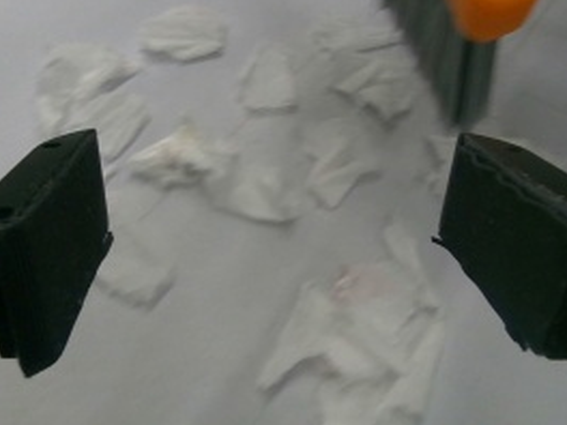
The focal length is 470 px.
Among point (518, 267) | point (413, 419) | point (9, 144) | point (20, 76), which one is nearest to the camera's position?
point (518, 267)

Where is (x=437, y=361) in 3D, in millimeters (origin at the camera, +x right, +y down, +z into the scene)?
(57, 56, 180)

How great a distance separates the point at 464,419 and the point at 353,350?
44mm

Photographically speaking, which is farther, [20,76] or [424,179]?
[20,76]

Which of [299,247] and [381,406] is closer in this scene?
[381,406]

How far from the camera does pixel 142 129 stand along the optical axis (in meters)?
0.234

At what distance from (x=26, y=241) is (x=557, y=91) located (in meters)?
0.282

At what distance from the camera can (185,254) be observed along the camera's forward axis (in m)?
0.199

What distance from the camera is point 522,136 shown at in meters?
0.245

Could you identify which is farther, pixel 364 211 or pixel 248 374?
pixel 364 211

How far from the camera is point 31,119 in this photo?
0.770 ft

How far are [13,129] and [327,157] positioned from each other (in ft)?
0.530

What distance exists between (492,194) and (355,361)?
0.340ft

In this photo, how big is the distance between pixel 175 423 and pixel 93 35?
0.746 feet

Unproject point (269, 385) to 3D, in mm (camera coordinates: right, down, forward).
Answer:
(-5, 63, 171)

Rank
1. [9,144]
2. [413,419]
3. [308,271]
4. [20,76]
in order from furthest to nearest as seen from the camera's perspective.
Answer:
[20,76], [9,144], [308,271], [413,419]

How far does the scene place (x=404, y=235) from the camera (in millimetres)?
209

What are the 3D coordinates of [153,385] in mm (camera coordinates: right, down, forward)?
(-48, 64, 169)

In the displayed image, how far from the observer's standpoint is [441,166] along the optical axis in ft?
0.749

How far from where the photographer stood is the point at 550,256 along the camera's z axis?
0.262ft

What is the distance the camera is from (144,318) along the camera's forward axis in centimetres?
18.2

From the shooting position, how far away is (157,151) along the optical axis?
0.734 ft

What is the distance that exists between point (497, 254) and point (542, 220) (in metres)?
0.014
